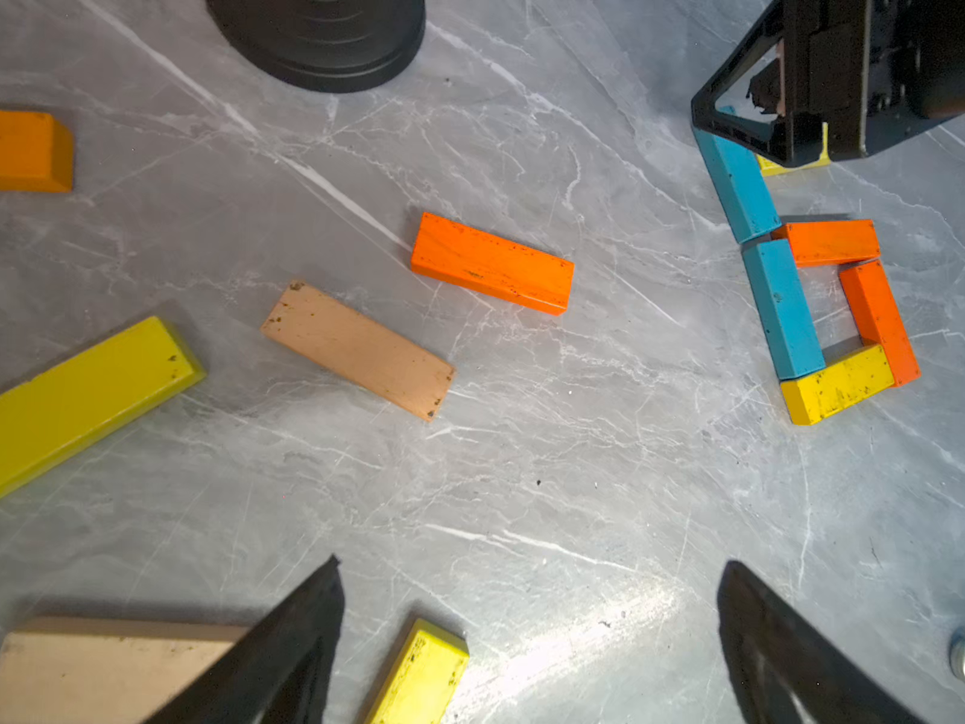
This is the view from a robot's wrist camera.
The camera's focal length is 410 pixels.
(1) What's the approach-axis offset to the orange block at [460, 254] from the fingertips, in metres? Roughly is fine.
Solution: Roughly 0.16 metres ahead of the tips.
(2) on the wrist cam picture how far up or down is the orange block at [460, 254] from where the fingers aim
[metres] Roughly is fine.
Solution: Should be 0.03 metres up.
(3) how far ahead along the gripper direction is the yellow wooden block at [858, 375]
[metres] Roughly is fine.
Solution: About 0.19 metres, forward only.
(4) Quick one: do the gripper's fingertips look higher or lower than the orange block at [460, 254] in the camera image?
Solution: The gripper's fingertips are lower in the camera image.
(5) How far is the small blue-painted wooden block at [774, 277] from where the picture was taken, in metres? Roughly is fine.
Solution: I'd say 0.28 metres.
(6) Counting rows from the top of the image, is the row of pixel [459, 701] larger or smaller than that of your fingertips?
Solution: The row number is larger for pixel [459, 701].
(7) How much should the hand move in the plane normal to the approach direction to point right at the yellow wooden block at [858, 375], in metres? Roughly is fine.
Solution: Move the gripper 0.23 metres to the right and 0.06 metres down.
